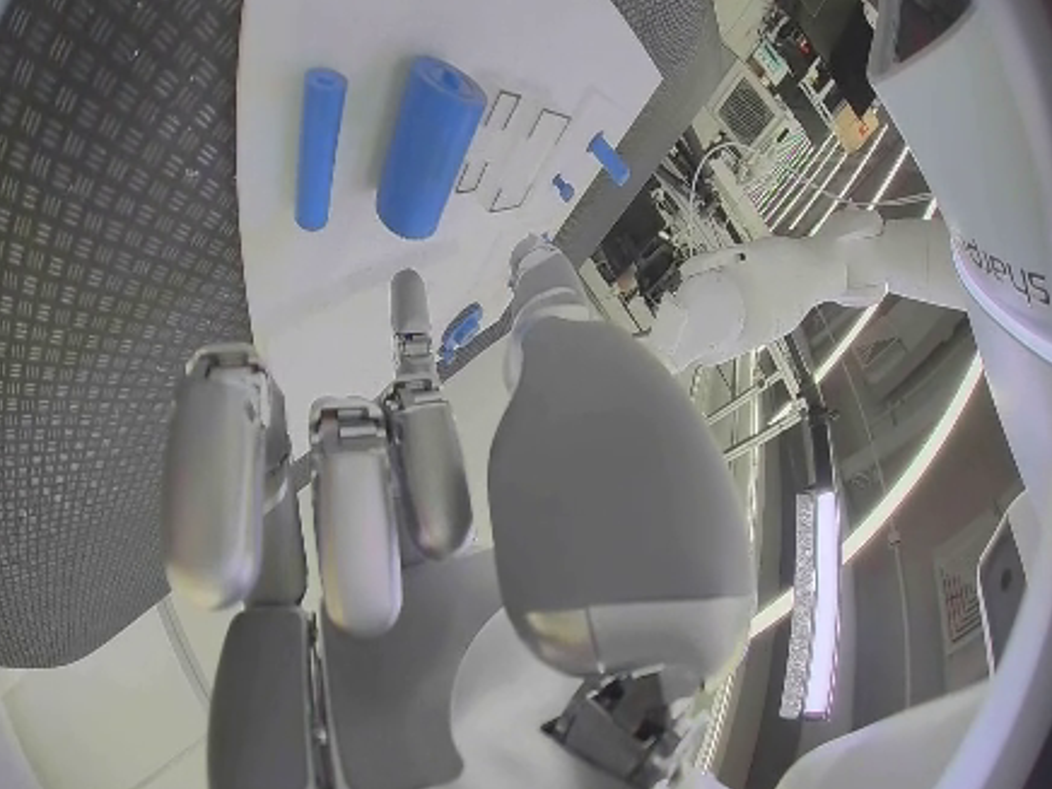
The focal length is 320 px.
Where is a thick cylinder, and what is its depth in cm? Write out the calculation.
Pixel: (428, 143)
Edges: (391, 227), (455, 68)
Size in the image = √((455 − 391)² + (227 − 68)²) = 171 px
Real size ≈ 6.0 cm
Distance = focal length × real size / size in the image = 320 × 6.0 / 171 = 11.2 cm
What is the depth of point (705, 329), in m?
0.33
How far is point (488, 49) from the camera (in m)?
0.12
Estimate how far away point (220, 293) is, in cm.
11.7
